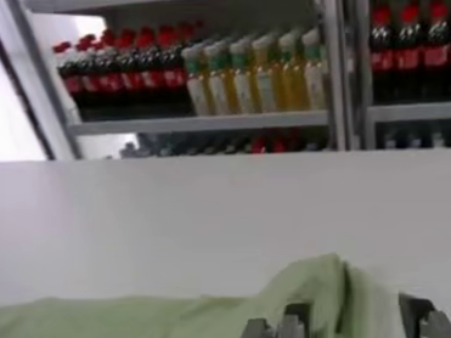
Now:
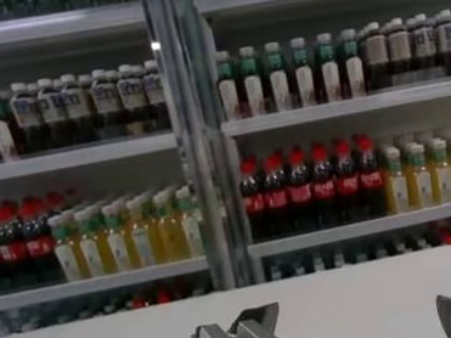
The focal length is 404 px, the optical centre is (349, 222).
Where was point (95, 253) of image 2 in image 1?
[222, 91]
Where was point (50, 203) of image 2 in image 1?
[182, 34]
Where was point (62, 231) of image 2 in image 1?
[193, 65]
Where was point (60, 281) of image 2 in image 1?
[190, 114]
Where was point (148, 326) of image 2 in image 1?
[277, 174]
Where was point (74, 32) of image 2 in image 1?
out of view
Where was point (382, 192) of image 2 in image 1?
out of view
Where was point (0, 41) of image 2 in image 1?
out of view
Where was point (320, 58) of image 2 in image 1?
out of view
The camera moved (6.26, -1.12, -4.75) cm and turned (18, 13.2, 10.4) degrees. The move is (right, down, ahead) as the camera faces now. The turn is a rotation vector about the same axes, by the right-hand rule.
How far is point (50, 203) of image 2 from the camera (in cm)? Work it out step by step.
Same point in image 1: (182, 34)
Lens distortion: small
With the camera's turn undone = (182, 34) rotated by (-18, -13.2, -10.4) degrees = (57, 200)
Parallax in x = 57 − 50 = 7 px, too small to triangulate
Depth by eye ≈ 124.0 cm
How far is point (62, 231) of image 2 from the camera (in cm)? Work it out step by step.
Same point in image 1: (193, 65)
Lens distortion: small
With the camera's turn undone = (193, 65) rotated by (-18, -13.2, -10.4) degrees = (70, 229)
Parallax in x = 70 − 62 = 8 px, too small to triangulate
Depth by eye ≈ 114.2 cm
